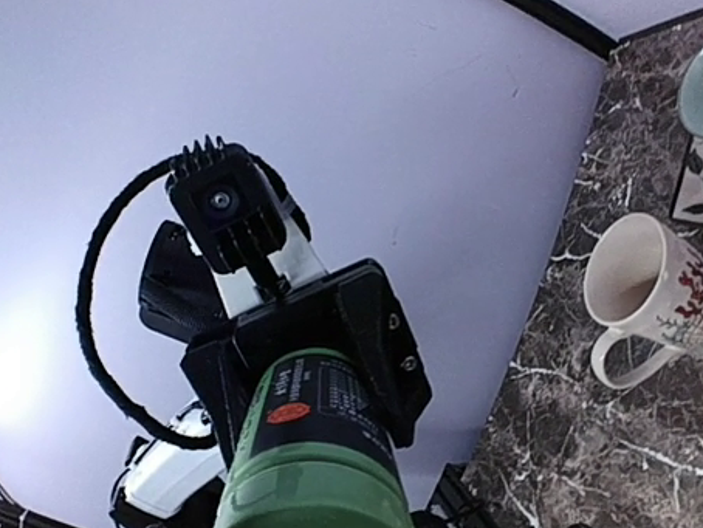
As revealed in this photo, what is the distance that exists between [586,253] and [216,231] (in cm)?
56.1

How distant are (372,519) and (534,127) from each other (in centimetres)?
75.8

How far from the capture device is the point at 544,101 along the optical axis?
754 mm

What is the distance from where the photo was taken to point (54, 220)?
0.637 m

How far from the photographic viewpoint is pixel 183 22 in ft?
2.119

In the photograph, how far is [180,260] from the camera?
0.300 meters

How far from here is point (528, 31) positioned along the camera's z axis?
2.434 feet

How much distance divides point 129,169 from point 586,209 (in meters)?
0.613

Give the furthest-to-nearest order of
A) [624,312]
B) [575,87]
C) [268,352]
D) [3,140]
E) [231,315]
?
[575,87], [3,140], [624,312], [231,315], [268,352]

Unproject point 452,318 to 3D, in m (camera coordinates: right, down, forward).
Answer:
(0.147, 0.078, 0.758)

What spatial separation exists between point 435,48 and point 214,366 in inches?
25.40

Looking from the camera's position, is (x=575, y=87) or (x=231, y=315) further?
(x=575, y=87)

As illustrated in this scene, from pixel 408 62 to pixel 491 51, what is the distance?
13.5 cm

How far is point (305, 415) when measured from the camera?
13.7 cm

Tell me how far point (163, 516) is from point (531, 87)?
74.8 cm

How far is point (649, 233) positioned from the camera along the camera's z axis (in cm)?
37.4

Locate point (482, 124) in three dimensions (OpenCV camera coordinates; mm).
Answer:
(189, -204, 740)

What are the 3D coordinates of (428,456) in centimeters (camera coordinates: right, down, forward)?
(11.8, 29.7, 77.9)

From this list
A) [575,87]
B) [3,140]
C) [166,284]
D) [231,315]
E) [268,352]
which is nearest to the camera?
[268,352]

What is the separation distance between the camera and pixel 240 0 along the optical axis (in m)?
0.659

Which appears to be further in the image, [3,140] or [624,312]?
[3,140]

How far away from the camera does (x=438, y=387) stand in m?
0.771
